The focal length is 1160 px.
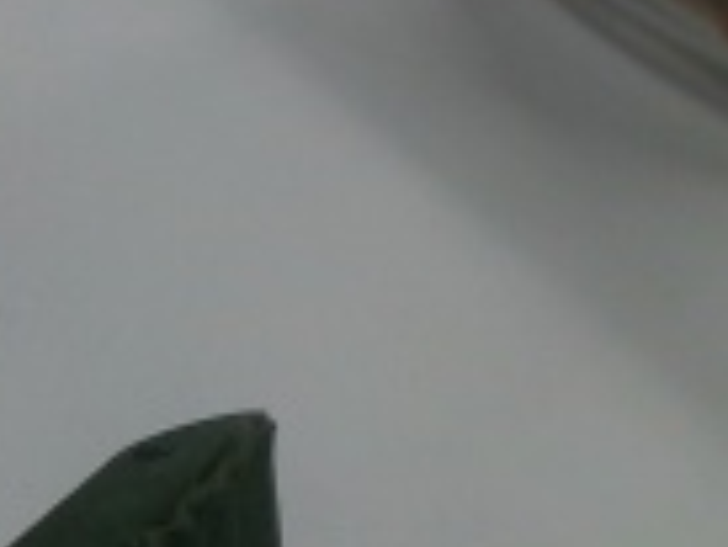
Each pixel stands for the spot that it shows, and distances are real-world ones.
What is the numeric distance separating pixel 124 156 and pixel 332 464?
8.6 cm

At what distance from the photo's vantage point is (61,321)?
8.61 inches

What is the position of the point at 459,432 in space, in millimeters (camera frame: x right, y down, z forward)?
(16, 27, 194)

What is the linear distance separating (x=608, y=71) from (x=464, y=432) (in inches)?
3.95

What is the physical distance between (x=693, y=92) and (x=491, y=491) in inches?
4.31

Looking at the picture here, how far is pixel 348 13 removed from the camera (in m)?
0.273

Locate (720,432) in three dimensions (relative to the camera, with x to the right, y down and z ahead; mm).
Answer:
(61, 27, 189)

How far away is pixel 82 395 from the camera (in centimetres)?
20.7

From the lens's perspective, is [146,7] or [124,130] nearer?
[124,130]

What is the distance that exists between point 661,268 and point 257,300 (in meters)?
0.075

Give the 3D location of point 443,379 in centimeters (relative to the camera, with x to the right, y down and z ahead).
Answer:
(1.4, 1.9, 20.2)

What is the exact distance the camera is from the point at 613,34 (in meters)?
0.263

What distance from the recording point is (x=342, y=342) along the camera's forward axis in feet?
0.689

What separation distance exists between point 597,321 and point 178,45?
11.7 cm

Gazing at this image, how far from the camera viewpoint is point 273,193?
0.776 feet

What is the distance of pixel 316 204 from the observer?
23.3 cm

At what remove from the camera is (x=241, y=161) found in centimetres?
24.3

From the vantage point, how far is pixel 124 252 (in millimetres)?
229

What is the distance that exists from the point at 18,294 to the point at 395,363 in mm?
69
